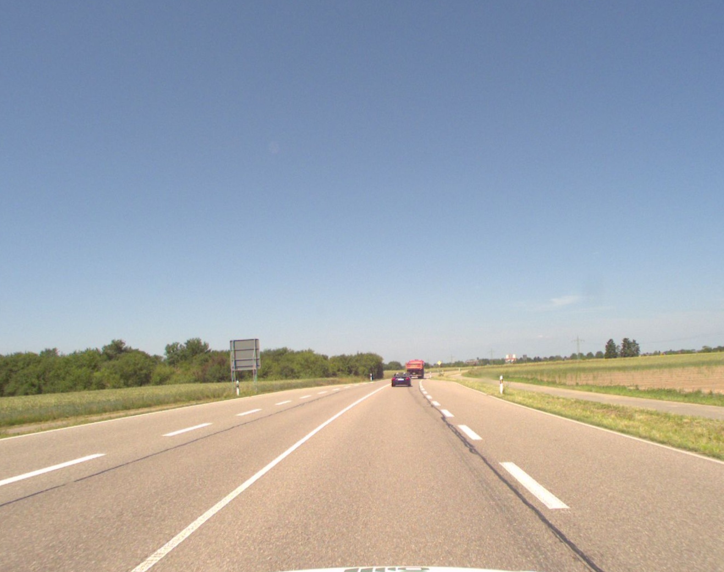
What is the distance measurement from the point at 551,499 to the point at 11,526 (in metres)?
5.81

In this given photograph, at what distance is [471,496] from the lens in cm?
600

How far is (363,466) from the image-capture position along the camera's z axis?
26.8ft

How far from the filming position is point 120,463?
8.92 metres

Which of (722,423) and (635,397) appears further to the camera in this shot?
(635,397)

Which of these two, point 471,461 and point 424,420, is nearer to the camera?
point 471,461

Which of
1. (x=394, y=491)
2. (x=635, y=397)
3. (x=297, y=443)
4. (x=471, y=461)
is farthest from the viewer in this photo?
(x=635, y=397)

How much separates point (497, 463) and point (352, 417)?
9608 millimetres

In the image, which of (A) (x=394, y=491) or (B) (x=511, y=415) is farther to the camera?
(B) (x=511, y=415)

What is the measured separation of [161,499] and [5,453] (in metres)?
6.27

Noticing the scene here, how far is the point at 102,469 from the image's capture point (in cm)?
837

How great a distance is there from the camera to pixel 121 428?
15.1 metres

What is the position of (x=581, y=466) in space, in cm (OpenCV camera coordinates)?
(344, 277, 793)

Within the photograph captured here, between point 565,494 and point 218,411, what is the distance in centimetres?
1759

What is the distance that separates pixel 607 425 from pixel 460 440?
16.5ft

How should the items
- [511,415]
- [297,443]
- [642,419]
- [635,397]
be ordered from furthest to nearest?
[635,397], [511,415], [642,419], [297,443]

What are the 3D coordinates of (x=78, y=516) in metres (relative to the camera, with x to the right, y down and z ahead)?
(-3.08, 2.46, 5.60)

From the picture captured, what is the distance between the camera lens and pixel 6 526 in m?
5.26

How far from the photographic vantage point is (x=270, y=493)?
6438 mm

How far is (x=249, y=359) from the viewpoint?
135 feet

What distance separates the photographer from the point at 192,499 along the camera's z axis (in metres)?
6.16

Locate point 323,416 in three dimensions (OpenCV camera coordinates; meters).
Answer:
(-1.33, 4.43, 18.08)

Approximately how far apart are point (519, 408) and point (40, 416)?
24638 mm
